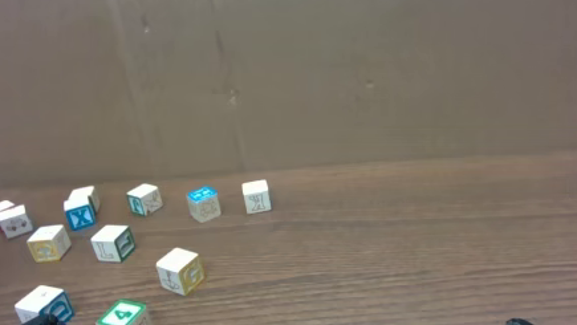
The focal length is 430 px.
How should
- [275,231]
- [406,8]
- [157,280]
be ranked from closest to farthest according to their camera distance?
[157,280] < [275,231] < [406,8]

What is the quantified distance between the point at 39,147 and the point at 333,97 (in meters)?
0.477

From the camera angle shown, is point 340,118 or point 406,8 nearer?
point 406,8

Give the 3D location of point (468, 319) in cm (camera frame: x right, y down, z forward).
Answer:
(14.2, 12.3, 33.0)

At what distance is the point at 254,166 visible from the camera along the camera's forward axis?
654 mm

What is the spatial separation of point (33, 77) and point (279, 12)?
1.253 feet

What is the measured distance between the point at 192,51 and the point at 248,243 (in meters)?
0.287

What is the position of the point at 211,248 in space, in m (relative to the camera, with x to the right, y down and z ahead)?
(-0.084, 0.095, 0.470)

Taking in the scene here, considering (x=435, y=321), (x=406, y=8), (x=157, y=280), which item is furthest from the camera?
(x=406, y=8)

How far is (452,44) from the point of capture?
0.554m

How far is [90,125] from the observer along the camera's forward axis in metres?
0.662

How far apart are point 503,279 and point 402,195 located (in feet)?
0.582

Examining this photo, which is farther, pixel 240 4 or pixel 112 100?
pixel 112 100

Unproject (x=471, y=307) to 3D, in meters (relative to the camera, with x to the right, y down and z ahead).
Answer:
(0.148, 0.117, 0.340)

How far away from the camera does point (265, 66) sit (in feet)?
1.947

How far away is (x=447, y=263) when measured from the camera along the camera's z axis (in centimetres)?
39.5

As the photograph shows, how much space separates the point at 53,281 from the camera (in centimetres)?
44.9

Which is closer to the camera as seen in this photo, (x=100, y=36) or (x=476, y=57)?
(x=476, y=57)

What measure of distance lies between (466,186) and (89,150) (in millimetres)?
557

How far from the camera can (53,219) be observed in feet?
1.921

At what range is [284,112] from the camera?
0.615 metres

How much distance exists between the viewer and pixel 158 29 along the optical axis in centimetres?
59.2

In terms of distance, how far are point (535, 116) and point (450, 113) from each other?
4.39 inches
